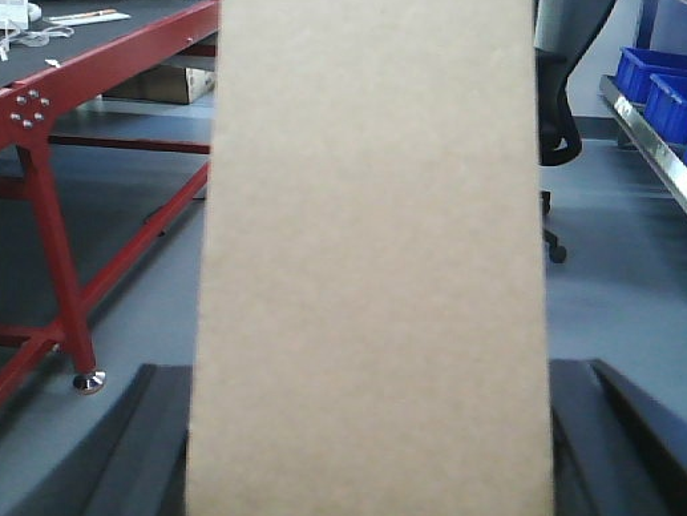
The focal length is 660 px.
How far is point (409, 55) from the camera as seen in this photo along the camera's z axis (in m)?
0.087

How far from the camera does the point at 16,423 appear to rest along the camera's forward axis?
5.405 feet

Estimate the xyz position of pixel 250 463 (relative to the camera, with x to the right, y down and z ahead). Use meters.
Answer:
(-0.011, 0.024, 0.080)

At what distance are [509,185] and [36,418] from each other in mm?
1802

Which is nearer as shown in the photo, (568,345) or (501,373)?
(501,373)

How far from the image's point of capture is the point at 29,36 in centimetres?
158.3

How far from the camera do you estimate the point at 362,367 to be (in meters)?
0.081

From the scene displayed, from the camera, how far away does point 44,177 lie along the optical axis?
139.0cm

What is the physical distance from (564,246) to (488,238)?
2432mm

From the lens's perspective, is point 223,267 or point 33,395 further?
point 33,395

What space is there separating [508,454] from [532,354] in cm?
1.2

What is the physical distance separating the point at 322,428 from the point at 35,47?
5.387ft

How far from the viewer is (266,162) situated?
0.279ft

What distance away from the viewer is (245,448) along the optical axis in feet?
0.264

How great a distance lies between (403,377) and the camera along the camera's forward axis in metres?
0.080

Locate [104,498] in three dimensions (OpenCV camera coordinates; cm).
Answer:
(-2.8, 2.8, 7.9)

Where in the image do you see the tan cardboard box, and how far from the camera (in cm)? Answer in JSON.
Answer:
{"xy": [370, 248], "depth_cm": 8.3}

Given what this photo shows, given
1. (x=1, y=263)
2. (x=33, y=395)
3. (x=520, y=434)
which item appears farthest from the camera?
(x=1, y=263)
